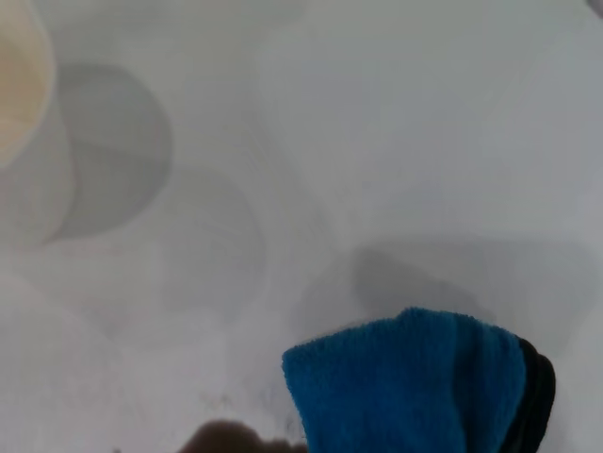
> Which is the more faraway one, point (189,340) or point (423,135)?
I'd go with point (423,135).
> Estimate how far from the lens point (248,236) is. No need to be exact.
About 10 inches from the camera.
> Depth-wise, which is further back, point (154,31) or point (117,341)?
point (154,31)
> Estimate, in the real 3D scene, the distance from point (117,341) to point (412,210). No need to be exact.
Estimated: 5 inches.
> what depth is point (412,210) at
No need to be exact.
Its depth is about 10 inches.
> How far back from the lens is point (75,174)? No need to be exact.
The camera is 9 inches from point (75,174).
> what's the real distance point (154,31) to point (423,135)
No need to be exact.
Approximately 5 inches.
